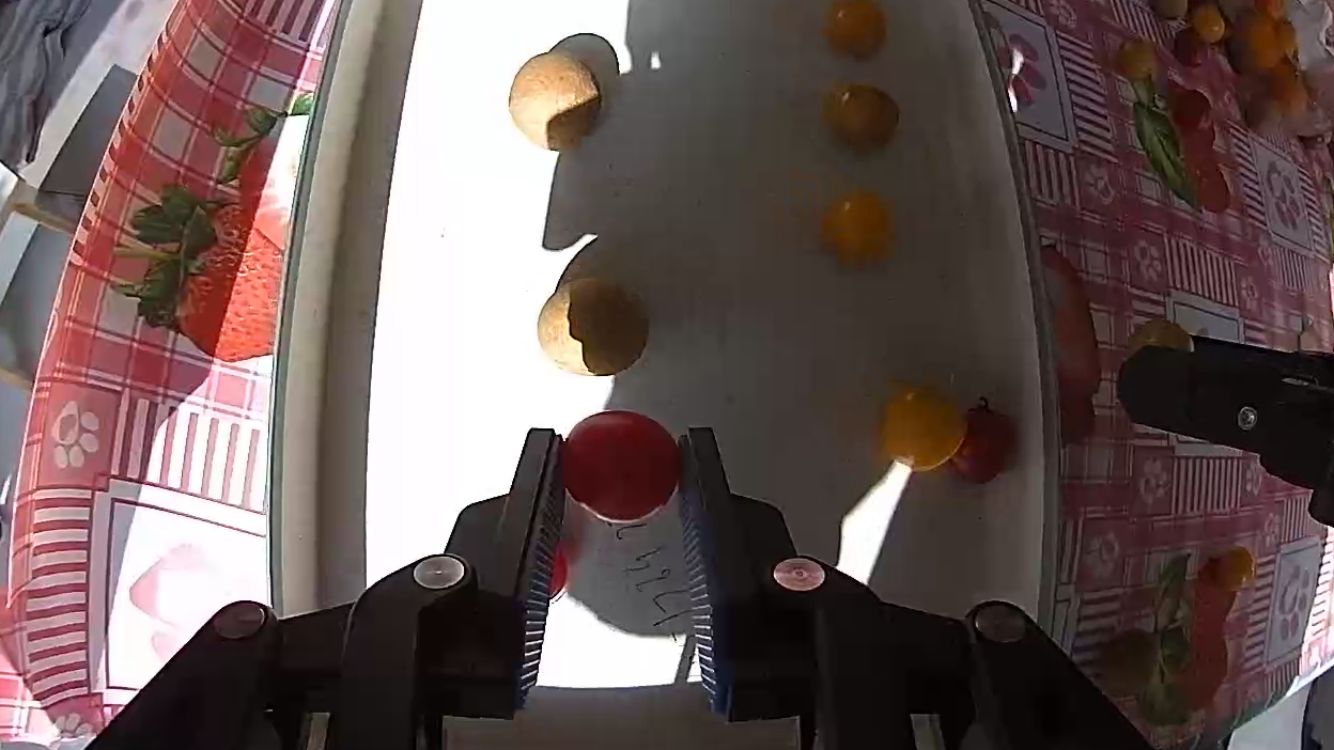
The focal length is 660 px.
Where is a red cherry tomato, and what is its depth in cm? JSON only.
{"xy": [621, 464], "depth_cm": 11.2}
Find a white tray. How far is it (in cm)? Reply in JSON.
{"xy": [338, 149], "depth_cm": 18.2}
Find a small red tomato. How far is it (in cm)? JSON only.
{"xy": [987, 444], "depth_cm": 17.1}
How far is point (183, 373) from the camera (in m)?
0.158
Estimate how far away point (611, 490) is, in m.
0.112
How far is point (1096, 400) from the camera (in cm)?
19.9
